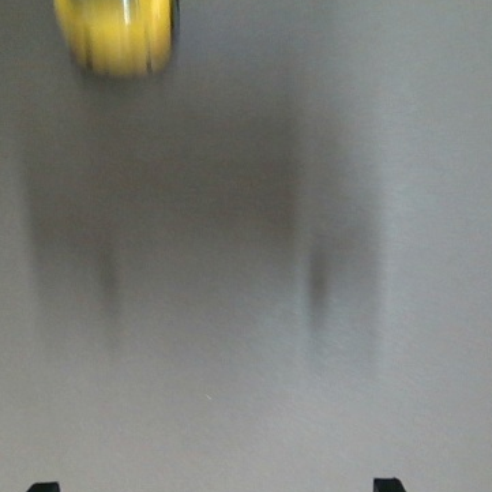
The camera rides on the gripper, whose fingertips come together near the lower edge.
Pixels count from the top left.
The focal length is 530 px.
Report the depth value at the yellow beetle car. Use a full sentence.
Answer:
The range from the camera to the yellow beetle car is 18.8 centimeters.
Up or down relative to the camera picture to get the arm pointing at the yellow beetle car? Use a full sentence.
Answer:
In the wrist camera image, pointing straight at the yellow beetle car requires the gripper to move up.
Is the yellow beetle car on the gripper's right or left side? Use a full sentence.
Answer:
From the hand's current position, the yellow beetle car is to the left.
